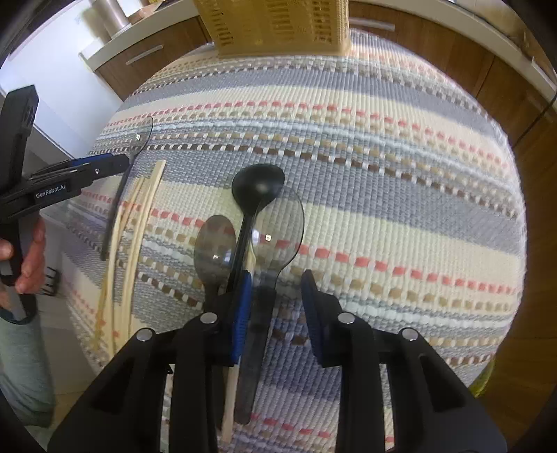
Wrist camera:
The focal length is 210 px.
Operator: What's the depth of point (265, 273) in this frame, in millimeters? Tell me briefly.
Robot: Measured from the camera, point (265, 273) is 134 millimeters away.
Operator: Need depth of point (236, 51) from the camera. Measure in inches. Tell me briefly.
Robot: In camera coordinates, point (236, 51) has a depth of 8.5 inches.
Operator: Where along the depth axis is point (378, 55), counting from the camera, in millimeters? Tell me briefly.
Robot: The depth of point (378, 55) is 182 millimeters.
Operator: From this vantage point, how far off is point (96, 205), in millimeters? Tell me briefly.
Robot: The estimated depth of point (96, 205) from the camera is 195 millimeters.
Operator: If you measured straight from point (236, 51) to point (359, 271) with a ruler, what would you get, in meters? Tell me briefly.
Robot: Straight-line distance, point (236, 51) to point (359, 271): 0.302 meters.
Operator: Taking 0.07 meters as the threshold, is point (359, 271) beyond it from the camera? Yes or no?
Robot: Yes.
